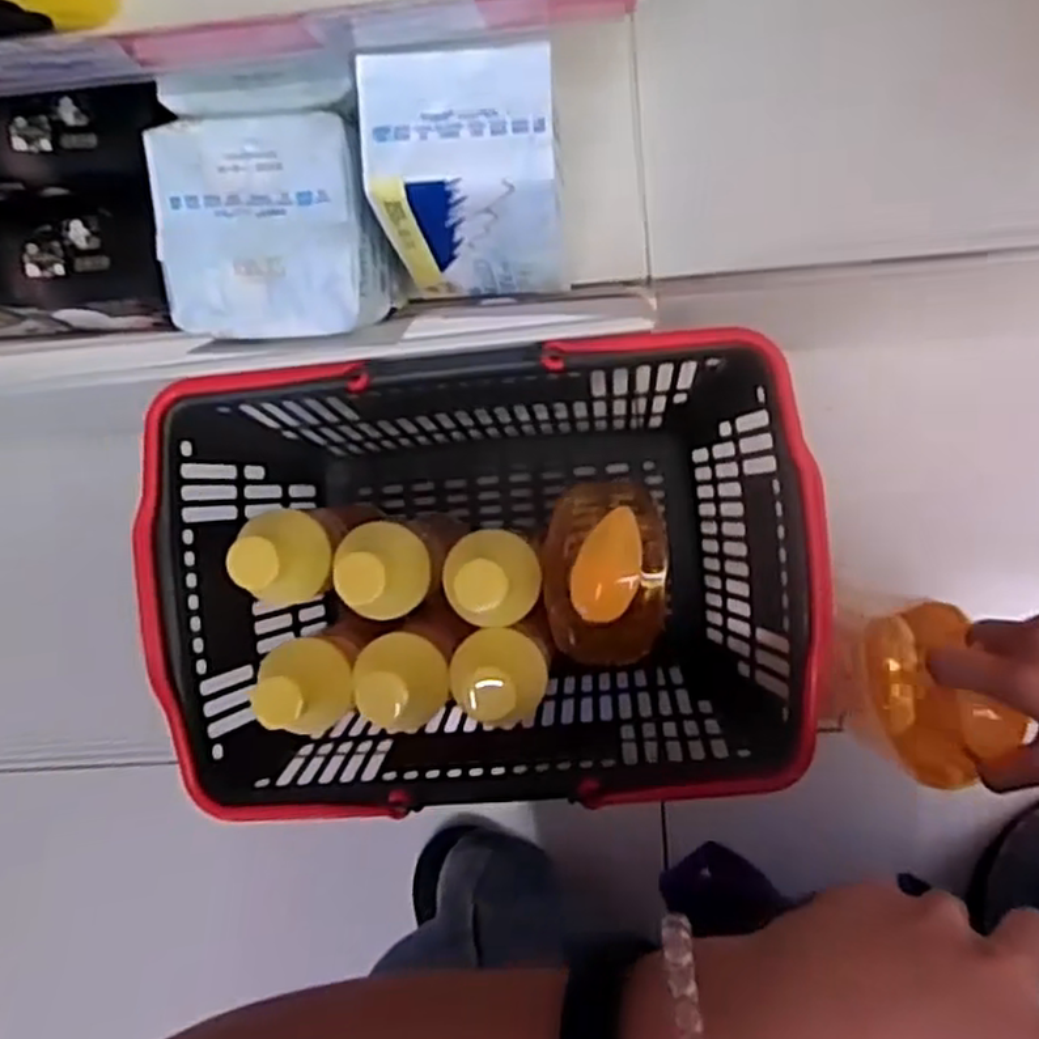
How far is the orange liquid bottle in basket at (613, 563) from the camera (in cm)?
57.8
